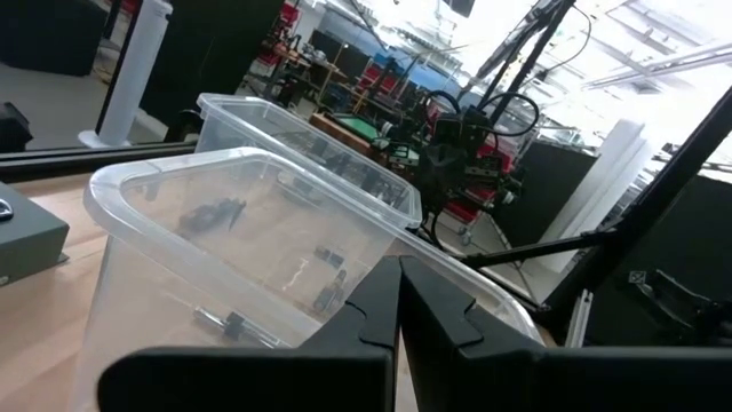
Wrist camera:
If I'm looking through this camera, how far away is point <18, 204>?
0.27 meters
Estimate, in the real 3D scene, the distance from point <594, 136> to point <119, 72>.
4.68 meters
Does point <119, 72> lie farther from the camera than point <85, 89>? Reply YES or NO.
NO
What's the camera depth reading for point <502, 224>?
4.43 meters
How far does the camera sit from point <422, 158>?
0.59 meters
